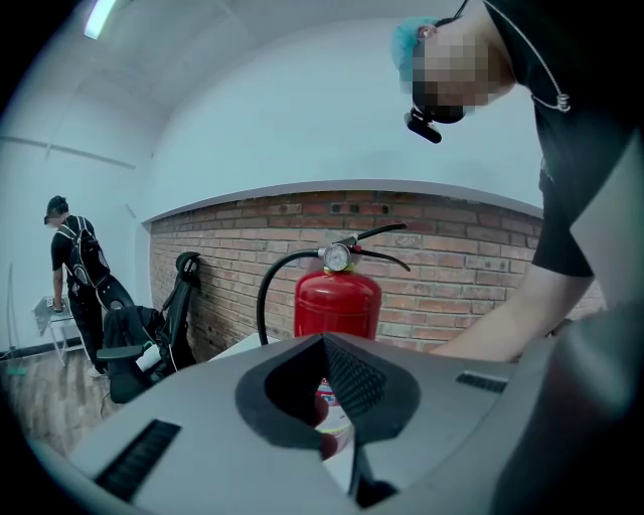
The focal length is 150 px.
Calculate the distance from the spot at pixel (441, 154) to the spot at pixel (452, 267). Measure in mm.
~400mm
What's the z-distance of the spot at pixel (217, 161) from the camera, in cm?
~63cm
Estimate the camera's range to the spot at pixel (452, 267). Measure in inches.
~19in
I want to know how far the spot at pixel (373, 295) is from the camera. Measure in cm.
~19cm
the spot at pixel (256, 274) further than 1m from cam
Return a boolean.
false
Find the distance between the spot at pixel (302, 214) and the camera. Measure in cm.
~65cm
